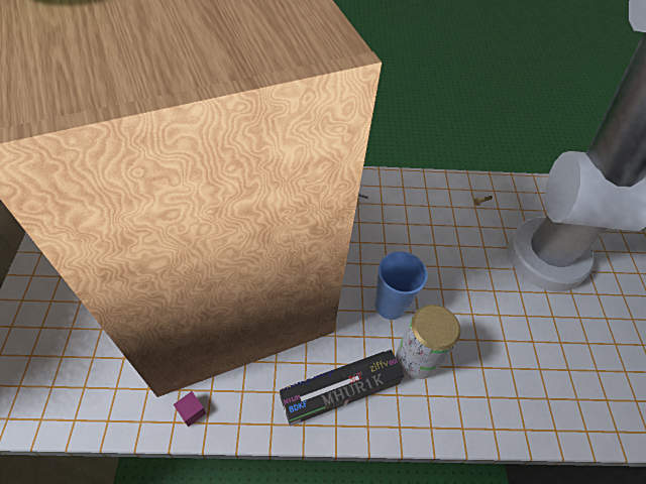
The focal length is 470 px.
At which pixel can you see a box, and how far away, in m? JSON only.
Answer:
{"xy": [340, 386], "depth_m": 0.660}

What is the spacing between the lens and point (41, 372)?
686mm

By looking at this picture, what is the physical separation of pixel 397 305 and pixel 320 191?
322mm

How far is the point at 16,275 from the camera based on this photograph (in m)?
0.77

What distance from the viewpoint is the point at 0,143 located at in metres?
0.28

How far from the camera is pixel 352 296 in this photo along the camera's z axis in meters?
0.78

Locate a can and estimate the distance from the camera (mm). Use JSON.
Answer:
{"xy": [427, 341], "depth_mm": 615}

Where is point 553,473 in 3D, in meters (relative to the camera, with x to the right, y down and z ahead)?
(0.579, 0.581, 1.190)

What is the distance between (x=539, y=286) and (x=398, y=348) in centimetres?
28.3

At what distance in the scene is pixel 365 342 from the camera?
2.426 feet

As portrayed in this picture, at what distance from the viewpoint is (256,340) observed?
65.3 cm

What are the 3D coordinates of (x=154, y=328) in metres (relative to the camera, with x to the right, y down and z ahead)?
(-0.184, 0.095, 0.520)

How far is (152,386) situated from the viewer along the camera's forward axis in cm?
64.0

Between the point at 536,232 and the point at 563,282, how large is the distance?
94 millimetres

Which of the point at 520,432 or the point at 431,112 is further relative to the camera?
the point at 431,112

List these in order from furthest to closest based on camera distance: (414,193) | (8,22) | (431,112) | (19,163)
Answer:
(431,112) > (414,193) > (8,22) > (19,163)

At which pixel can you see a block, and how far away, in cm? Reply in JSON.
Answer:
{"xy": [190, 408], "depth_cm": 64.0}

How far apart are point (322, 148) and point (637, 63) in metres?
0.45

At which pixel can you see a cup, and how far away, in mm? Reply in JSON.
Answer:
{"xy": [400, 278], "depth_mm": 754}

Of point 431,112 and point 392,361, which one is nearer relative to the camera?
point 392,361

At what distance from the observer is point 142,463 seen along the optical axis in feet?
4.66
